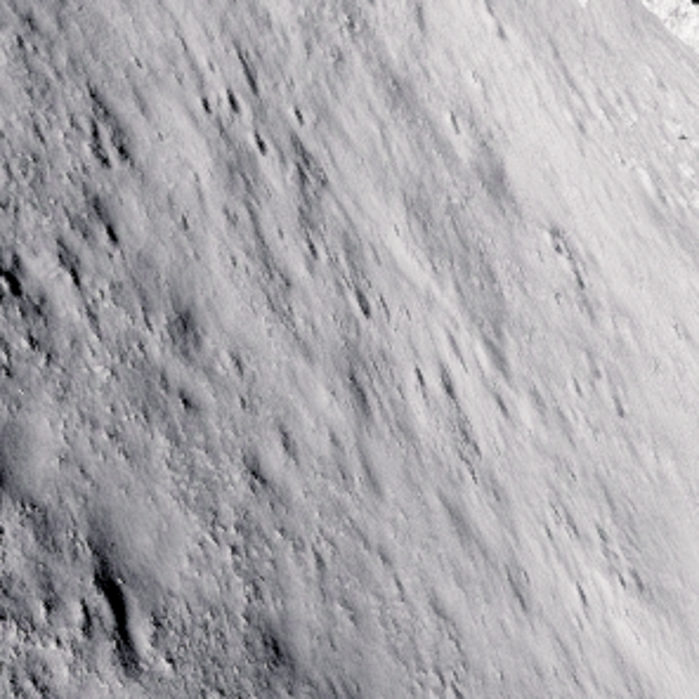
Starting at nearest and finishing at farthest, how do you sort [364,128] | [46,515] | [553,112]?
1. [46,515]
2. [364,128]
3. [553,112]

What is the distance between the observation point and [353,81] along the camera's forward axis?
19310 mm

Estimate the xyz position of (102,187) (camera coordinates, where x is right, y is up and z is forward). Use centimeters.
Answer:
(-336, 220, 977)

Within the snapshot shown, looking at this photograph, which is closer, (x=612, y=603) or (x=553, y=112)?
(x=612, y=603)

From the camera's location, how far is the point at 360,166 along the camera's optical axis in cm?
1753

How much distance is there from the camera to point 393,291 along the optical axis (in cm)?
1595

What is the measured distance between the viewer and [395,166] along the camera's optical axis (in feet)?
62.0

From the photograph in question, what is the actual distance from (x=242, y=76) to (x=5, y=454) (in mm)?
10609

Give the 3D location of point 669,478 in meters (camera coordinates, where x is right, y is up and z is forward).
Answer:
(7.96, -3.31, 21.63)

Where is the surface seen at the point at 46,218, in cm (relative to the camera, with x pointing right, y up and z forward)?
(-366, 158, 855)

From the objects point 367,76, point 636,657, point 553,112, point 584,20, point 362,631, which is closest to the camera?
point 362,631

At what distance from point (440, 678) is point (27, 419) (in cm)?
733

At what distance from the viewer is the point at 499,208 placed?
2211 cm

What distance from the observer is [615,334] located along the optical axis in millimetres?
23489

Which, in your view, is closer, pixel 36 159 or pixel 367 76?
pixel 36 159

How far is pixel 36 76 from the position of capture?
959cm

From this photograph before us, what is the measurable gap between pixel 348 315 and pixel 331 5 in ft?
34.6

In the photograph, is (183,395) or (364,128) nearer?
(183,395)

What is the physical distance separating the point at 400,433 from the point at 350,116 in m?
8.53

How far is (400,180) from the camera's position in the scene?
18.7 meters

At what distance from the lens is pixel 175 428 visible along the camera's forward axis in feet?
29.2

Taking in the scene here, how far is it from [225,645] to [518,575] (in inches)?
314

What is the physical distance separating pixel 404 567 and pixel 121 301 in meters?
6.00
